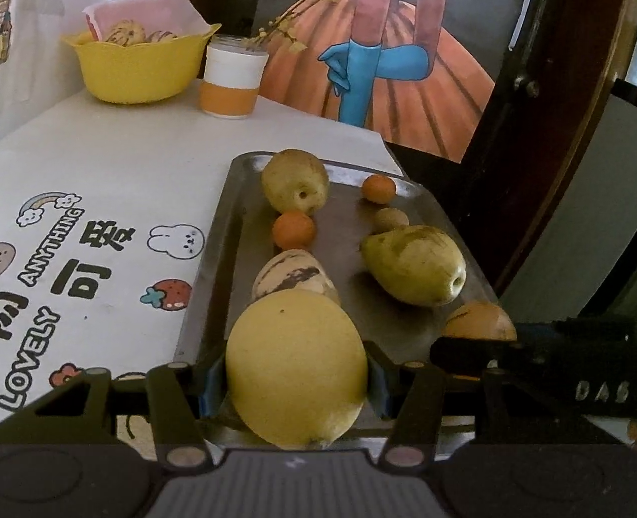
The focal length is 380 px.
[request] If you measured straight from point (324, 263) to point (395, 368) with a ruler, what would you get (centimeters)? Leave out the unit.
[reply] 15.7
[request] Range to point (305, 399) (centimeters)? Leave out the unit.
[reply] 10.7
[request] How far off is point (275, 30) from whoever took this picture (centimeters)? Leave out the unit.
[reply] 38.7
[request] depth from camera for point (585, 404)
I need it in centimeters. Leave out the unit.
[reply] 9.3
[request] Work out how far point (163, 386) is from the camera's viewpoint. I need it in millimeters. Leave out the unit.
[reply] 84
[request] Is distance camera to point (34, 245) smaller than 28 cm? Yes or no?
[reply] Yes
